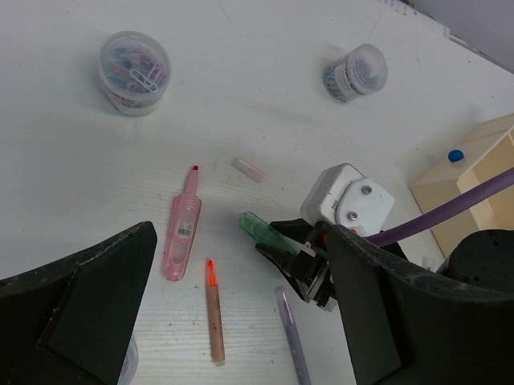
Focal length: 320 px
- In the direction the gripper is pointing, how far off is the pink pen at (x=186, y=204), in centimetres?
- About 11.1 centimetres along the axis.
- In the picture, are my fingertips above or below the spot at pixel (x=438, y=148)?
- The fingertips appear below the spot at pixel (x=438, y=148) in the picture.
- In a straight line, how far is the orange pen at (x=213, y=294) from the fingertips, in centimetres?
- Looks like 19.3 centimetres.
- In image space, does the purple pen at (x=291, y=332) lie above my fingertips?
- No.
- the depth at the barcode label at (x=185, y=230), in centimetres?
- It's roughly 31.0 centimetres from the lens.
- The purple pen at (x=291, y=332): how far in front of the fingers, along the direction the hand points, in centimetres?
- Approximately 2.3 centimetres.
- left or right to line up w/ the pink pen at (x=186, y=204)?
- Pretty sure it's left.
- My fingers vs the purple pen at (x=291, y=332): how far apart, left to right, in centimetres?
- Maybe 5.1 centimetres right.
